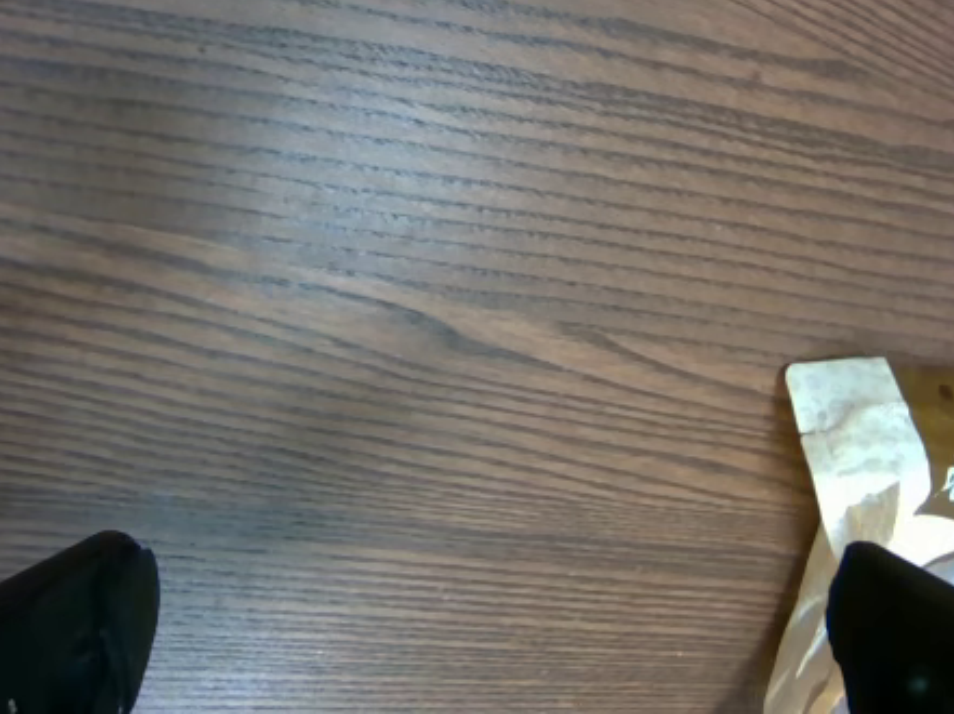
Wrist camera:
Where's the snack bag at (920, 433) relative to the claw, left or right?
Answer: right
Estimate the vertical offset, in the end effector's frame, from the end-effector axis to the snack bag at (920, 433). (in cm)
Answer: down by 7.7 cm
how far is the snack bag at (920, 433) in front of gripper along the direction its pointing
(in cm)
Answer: 14.4 cm
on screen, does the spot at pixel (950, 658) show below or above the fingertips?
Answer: below
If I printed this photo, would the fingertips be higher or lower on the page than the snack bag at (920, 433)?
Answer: lower
